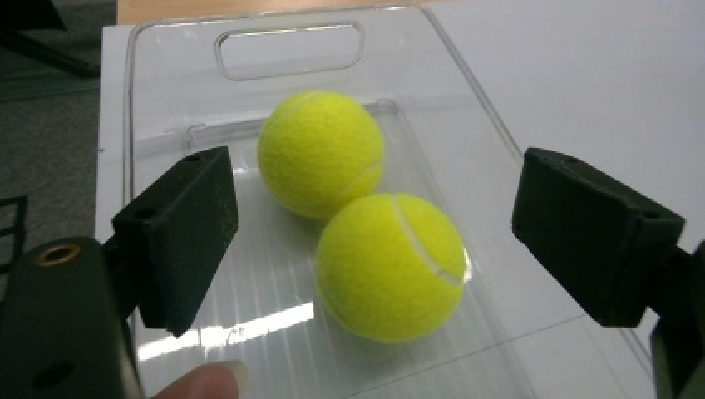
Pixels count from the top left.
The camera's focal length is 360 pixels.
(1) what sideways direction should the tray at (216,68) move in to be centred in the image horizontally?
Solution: Right
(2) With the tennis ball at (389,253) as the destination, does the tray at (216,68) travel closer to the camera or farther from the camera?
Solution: Closer
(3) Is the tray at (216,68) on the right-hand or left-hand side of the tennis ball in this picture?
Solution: Left
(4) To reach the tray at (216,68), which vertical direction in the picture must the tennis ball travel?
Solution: Up
